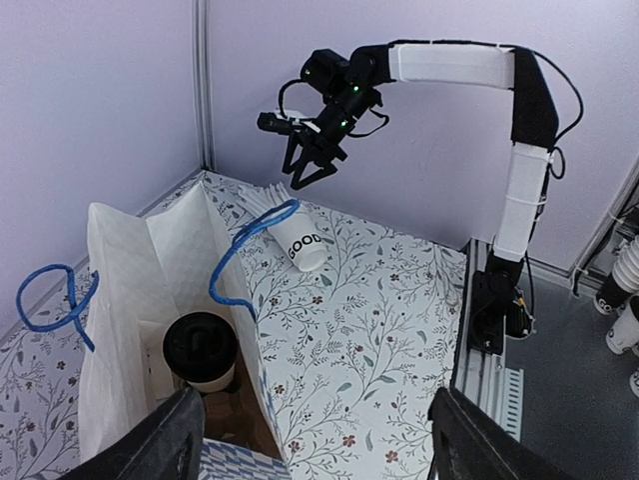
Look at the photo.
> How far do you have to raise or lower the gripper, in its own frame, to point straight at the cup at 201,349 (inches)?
down by 7.0 inches
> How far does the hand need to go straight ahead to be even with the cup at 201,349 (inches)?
around 7.8 inches
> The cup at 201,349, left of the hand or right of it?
left
